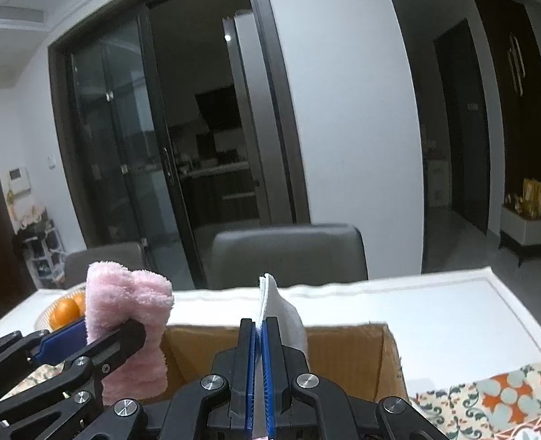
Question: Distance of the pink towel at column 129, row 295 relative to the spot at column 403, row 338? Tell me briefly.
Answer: roughly 15.6 in

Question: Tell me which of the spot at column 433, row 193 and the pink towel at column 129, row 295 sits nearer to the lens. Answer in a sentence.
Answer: It looks like the pink towel at column 129, row 295 is nearer.

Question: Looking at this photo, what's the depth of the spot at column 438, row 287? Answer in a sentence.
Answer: It's about 18.7 in away.

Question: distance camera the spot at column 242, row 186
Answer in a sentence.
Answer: It's about 131.4 in away.

